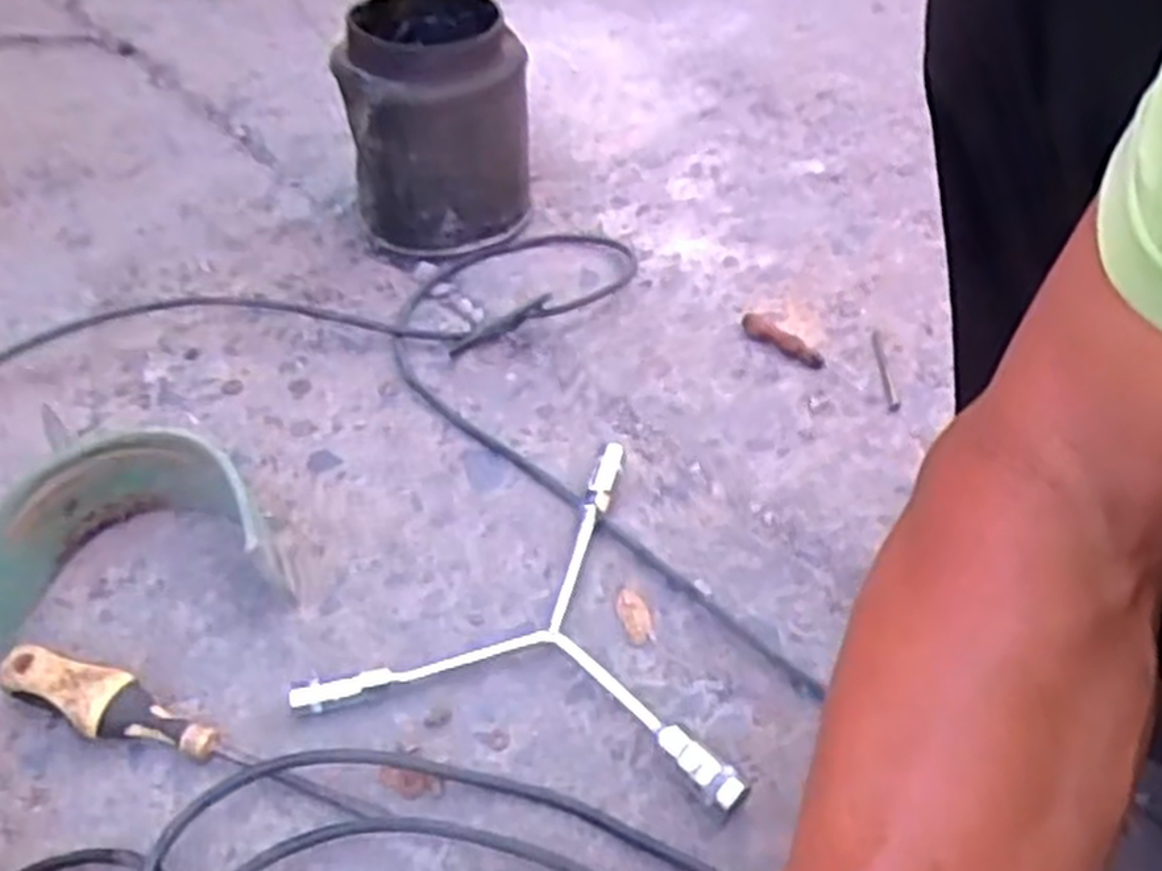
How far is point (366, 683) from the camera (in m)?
0.568
